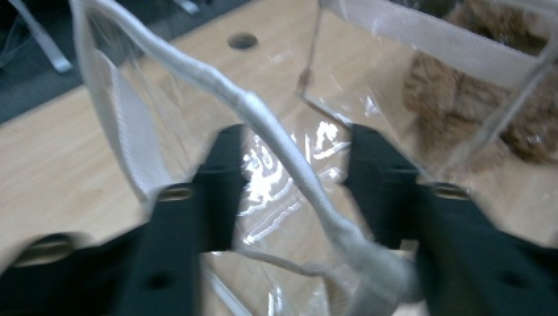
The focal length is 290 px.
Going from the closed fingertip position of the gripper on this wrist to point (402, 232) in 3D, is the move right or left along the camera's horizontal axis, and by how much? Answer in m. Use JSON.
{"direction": "right", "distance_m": 0.027}

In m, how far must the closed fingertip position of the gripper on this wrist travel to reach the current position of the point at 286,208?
0.194

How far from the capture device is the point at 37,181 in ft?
1.042

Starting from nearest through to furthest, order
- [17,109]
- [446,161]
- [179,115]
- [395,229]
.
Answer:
[395,229] < [446,161] < [179,115] < [17,109]

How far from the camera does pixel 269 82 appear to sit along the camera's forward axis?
0.414 metres

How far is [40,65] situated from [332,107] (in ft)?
5.654

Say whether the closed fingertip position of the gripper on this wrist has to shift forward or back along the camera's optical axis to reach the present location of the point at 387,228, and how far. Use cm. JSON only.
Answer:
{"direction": "back", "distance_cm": 2.7}

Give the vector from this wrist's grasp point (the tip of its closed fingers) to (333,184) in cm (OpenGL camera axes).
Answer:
(5.2, -2.4, -20.7)

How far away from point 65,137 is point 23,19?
1.674 meters

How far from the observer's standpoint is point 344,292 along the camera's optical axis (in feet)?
0.837

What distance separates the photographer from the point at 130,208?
0.983 feet

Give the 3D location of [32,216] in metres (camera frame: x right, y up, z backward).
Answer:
(-0.255, -0.062, -0.293)

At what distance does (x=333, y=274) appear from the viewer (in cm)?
26.4

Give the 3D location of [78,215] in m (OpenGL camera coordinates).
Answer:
(-0.208, -0.060, -0.295)

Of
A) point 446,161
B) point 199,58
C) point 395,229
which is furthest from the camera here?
point 199,58

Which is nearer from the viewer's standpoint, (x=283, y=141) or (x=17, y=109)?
(x=283, y=141)

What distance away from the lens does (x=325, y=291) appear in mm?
256

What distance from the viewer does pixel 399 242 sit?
0.088 m

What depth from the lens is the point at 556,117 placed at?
1.008ft

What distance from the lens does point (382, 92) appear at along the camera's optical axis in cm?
40.6

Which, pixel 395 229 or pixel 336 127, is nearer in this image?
pixel 395 229

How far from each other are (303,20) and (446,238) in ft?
1.714

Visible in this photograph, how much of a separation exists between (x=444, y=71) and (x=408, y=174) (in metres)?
0.274

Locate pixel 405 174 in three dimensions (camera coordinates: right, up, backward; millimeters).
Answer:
(36, -5, -81)

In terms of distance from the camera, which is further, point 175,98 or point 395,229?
point 175,98

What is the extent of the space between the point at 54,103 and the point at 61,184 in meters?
0.143

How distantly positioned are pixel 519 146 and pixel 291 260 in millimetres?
300
